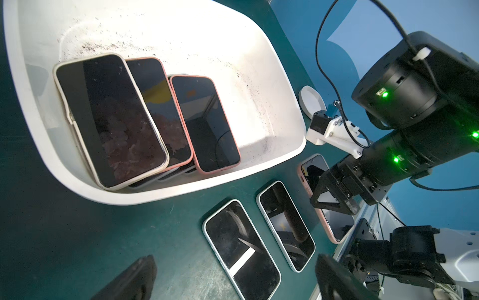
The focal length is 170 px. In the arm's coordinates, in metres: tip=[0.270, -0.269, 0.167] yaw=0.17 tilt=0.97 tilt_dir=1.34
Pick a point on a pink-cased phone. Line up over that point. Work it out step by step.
Pink-cased phone: pixel (178, 75)
Spot straight below the gripper: (178, 246)
Gap right in the picture: about -0.037 m
Gap up in the picture: about 0.218 m
Picture right, in the arm's axes = (cos(yaw), sin(yaw)) = (cos(0.17), sin(0.17)) = (0.986, 0.169)
Picture up, in the arm's axes = (-sin(yaw), cos(yaw)) = (-0.169, 0.986)
Move = gap right * picture right + gap up * picture up = -0.037 * (0.986, 0.169) + 0.218 * (-0.169, 0.986) = (-0.073, 0.209) m
Target = tip + move = (0.270, -0.269) + (-0.073, 0.209) = (0.197, -0.060) m
Distance to move = sqrt((-0.073)^2 + 0.209^2) = 0.221 m
Lined up to begin with (within 0.02 m)? 0.221 >= 0.02, so no
